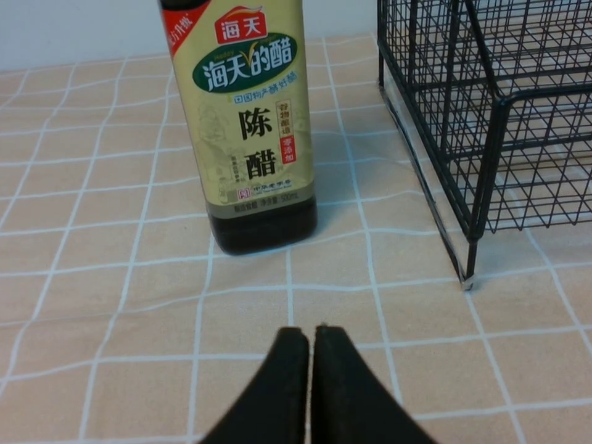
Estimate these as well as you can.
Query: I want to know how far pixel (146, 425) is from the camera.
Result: From the viewpoint of this photo, pixel (146, 425) is 26 centimetres away.
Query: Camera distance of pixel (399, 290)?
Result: From the lens, pixel (399, 290) is about 31 centimetres away.
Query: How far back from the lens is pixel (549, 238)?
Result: The camera is separated from pixel (549, 238) by 33 centimetres.
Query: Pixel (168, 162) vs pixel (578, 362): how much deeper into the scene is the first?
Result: The difference in camera distance, pixel (168, 162) minus pixel (578, 362), is 15 centimetres.
